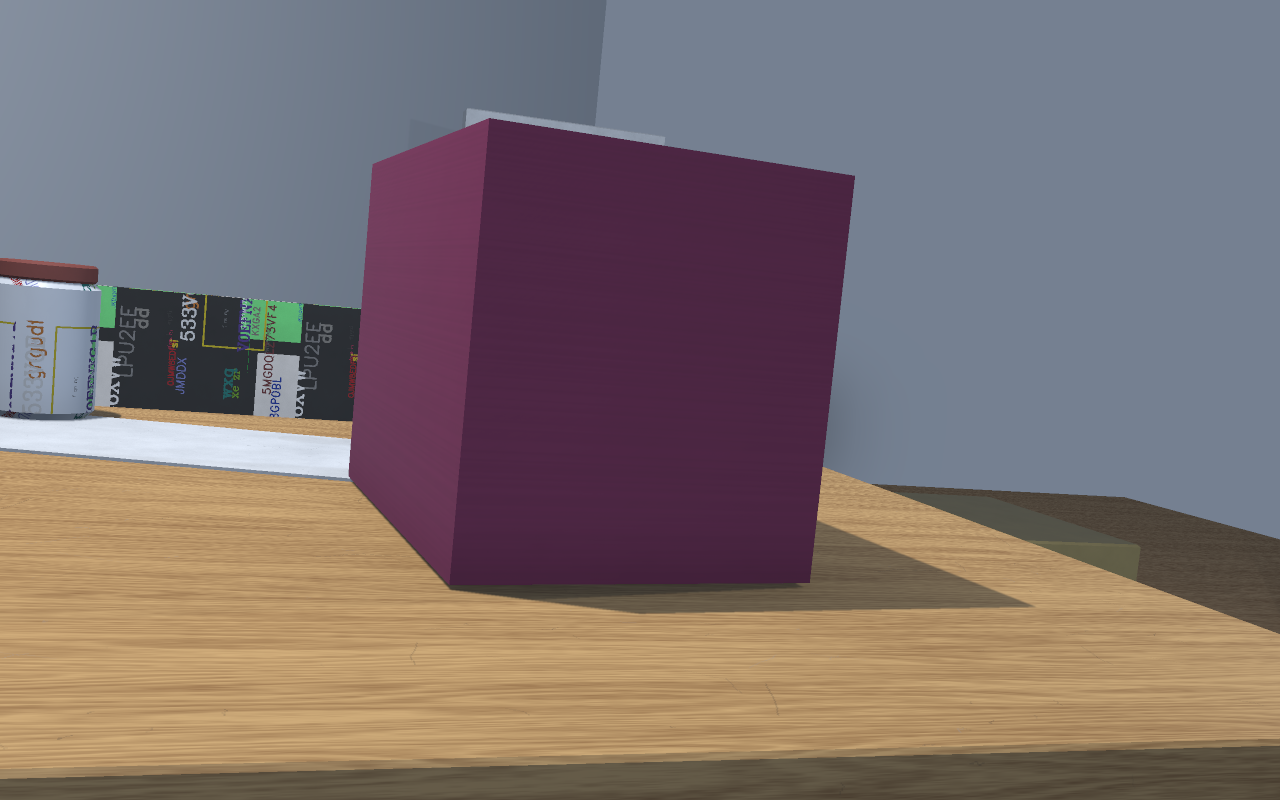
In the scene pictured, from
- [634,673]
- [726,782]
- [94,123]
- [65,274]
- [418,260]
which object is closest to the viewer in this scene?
[726,782]

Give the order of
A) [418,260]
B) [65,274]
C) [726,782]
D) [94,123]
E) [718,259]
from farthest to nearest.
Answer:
1. [94,123]
2. [65,274]
3. [418,260]
4. [718,259]
5. [726,782]

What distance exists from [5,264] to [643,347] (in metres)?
0.632

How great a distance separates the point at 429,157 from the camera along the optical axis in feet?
2.130

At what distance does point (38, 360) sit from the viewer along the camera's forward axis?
3.094 ft

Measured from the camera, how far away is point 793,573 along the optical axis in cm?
63.1

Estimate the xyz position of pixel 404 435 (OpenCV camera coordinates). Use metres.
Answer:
(-0.134, 0.020, 0.667)

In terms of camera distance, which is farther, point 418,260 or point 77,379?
point 77,379

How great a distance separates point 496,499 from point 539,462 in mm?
27

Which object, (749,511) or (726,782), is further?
(749,511)

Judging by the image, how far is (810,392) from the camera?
24.52 inches

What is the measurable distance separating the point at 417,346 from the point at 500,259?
122 millimetres

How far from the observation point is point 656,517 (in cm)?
59.6

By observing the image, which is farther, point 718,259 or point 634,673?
point 718,259

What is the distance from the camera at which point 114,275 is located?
11.325 feet

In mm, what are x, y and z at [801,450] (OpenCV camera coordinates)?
(86, 27, 625)

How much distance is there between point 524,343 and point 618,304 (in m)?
0.052

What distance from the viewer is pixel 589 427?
576mm

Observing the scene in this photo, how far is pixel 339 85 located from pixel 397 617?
4.011m

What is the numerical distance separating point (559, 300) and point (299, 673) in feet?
0.721

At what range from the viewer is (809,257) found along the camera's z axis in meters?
0.613

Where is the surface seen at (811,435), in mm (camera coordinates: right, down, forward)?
(92, 19, 626)

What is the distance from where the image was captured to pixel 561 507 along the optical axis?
575 millimetres
